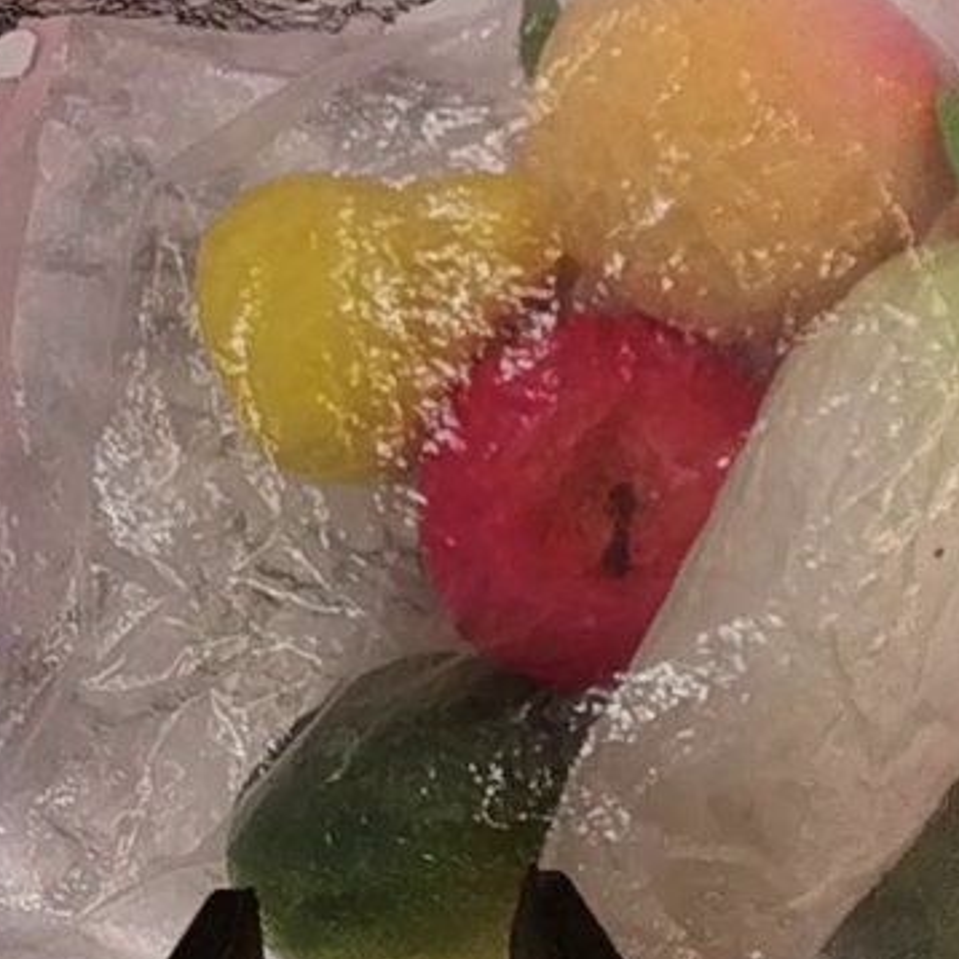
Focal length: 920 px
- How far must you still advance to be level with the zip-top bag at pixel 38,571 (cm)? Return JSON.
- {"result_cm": 14.3}
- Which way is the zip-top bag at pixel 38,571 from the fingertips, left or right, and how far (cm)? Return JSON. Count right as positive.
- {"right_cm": -9.3}
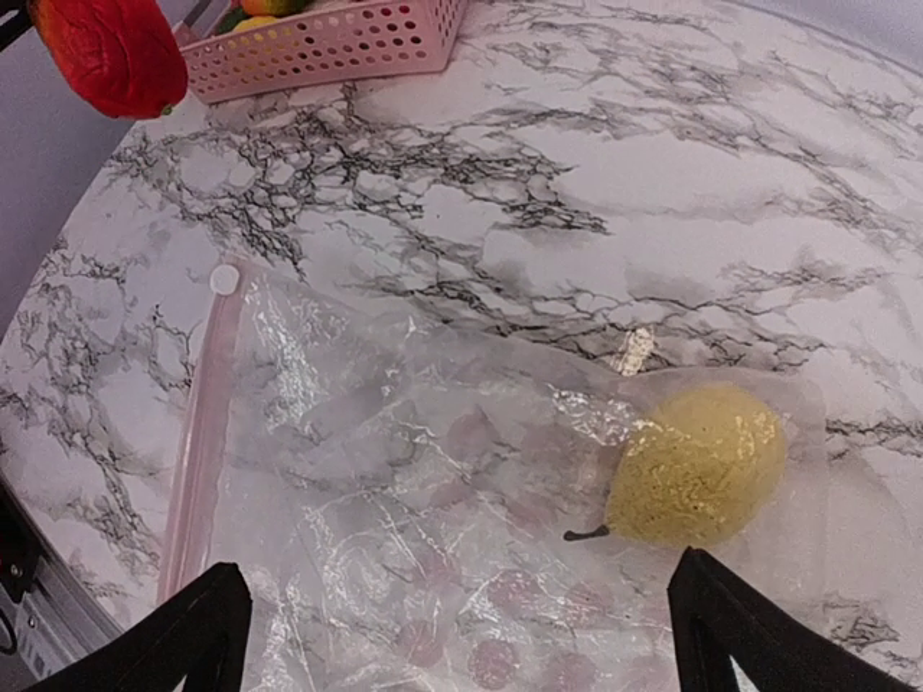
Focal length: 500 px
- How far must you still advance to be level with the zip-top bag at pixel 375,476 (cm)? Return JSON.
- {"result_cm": 14.4}
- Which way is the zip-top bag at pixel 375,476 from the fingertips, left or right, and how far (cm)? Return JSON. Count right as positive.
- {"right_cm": -4.4}
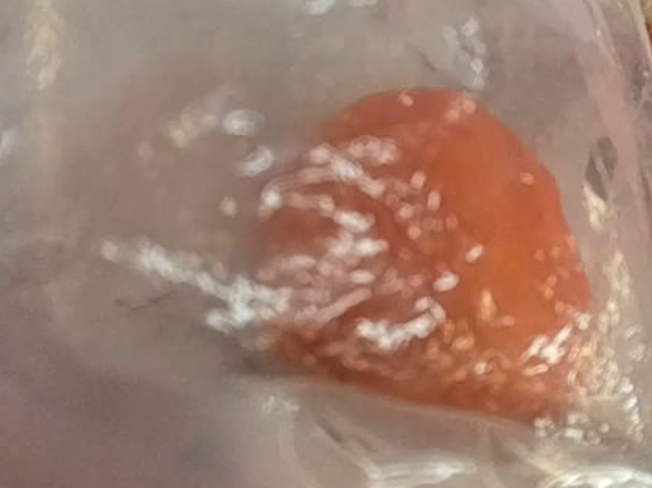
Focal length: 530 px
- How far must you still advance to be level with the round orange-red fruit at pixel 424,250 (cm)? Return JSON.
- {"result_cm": 3.9}
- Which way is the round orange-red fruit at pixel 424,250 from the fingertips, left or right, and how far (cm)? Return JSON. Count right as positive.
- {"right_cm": 0.3}
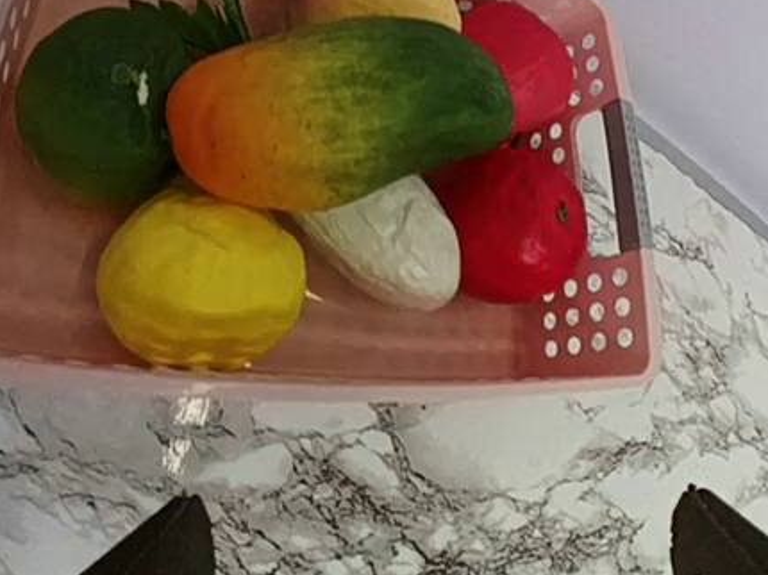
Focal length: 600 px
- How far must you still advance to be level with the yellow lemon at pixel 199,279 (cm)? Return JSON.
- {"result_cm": 8.8}
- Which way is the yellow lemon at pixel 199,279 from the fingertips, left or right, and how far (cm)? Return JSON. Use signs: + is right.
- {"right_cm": -7.4}
